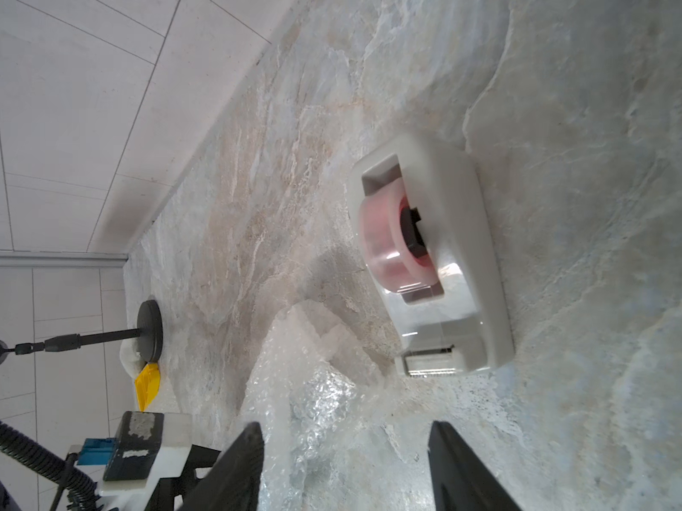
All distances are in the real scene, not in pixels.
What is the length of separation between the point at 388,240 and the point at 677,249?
0.11 m

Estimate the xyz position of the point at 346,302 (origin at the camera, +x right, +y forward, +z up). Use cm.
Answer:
(0.4, 22.9, -3.6)

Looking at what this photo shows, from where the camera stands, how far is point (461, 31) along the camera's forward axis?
0.17 meters

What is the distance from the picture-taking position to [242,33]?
1.066 feet

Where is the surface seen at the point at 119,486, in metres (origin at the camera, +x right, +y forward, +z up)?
(-0.151, 0.192, -0.147)

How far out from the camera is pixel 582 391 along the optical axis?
0.13 meters

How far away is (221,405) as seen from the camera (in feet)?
1.24

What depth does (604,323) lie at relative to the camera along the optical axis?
124 mm

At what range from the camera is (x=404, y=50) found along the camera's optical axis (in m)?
0.20

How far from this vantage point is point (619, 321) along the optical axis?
0.12 m

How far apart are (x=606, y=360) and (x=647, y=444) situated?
0.108ft

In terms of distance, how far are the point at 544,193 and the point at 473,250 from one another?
0.149 ft

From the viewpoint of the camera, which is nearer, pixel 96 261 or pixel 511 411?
pixel 511 411

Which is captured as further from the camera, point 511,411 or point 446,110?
point 446,110

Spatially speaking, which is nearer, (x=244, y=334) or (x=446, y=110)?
(x=446, y=110)

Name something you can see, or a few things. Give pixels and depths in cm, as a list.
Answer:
- grey tape dispenser [446, 265]: 13.5 cm

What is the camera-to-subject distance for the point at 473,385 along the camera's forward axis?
161 mm

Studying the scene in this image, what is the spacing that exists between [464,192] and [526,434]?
0.12 meters
